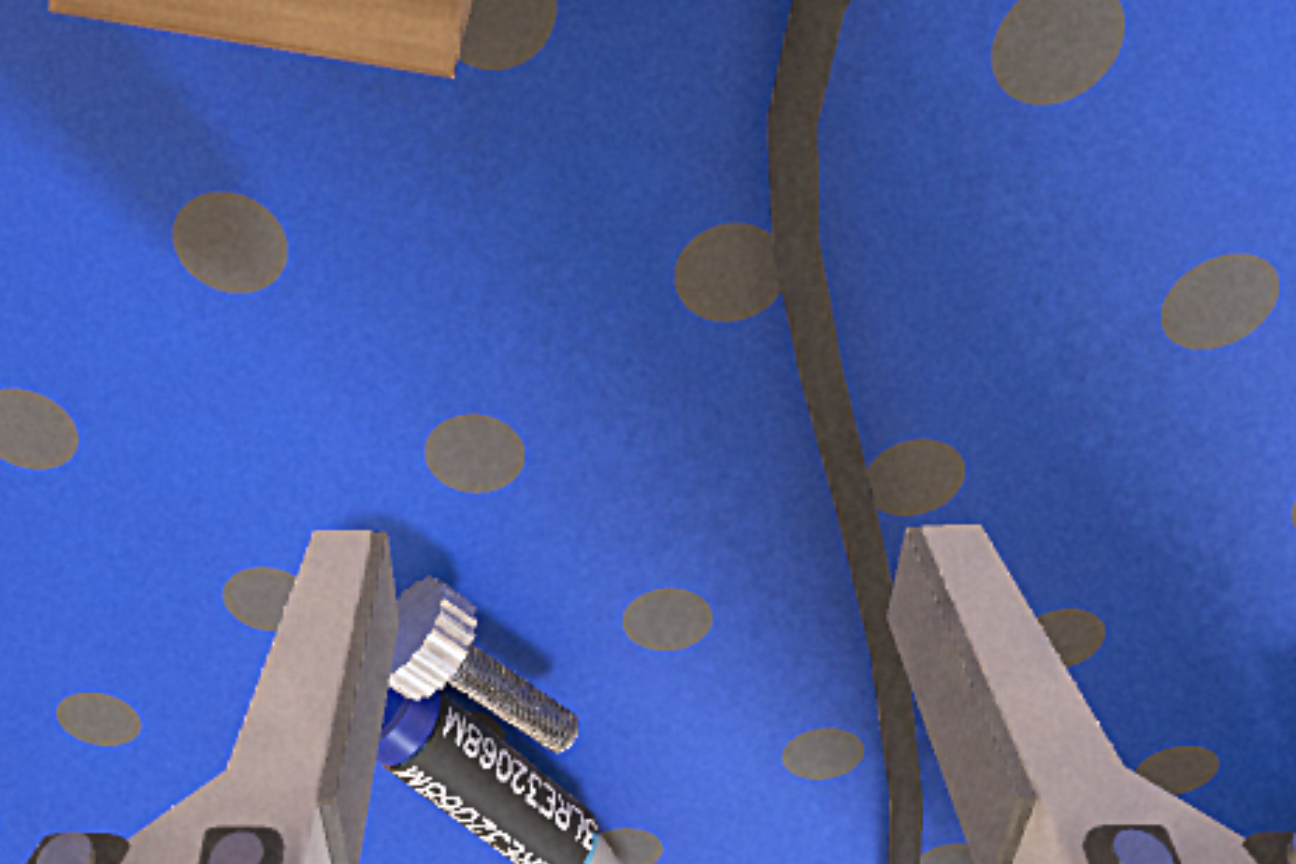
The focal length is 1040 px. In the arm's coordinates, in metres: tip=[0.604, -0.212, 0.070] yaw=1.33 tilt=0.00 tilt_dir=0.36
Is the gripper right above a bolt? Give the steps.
Bolt: pixel (444, 655)
Going straight down, the gripper lands at: (624, 396)
Gap right in the image ≈ -0.030 m
Gap up in the image ≈ -0.040 m
Image right, in the arm's axes = (cos(yaw), sin(yaw)) = (cos(1.33), sin(1.33)) = (0.238, 0.971)
Image up, in the arm's axes = (-sin(yaw), cos(yaw)) = (-0.971, 0.238)
Move = gap right × image right + gap up × image up = -0.030 × (0.238, 0.971) + (-0.040) × (-0.971, 0.238) = (0.032, -0.039) m
New position = tip + move = (0.604, -0.212) + (0.032, -0.039) = (0.636, -0.251) m
Distance to move = √(0.032² + (-0.039)²) = 0.050 m
Lined up (within 0.02 m)? 0.050 ≥ 0.02, so no
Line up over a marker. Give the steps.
Marker: pixel (500, 798)
Going straight down, the gripper lands at: (624, 396)
Gap right in the image ≈ -0.022 m
Gap up in the image ≈ -0.083 m
Image right, in the arm's axes = (cos(yaw), sin(yaw)) = (cos(1.33), sin(1.33)) = (0.238, 0.971)
Image up, in the arm's axes = (-sin(yaw), cos(yaw)) = (-0.971, 0.238)
Move = gap right × image right + gap up × image up = -0.022 × (0.238, 0.971) + (-0.083) × (-0.971, 0.238) = (0.075, -0.041) m
New position = tip + move = (0.604, -0.212) + (0.075, -0.041) = (0.679, -0.253) m
Distance to move = √(0.075² + (-0.041)²) = 0.085 m
Lined up already (within 0.02 m)? 0.085 ≥ 0.02, so no
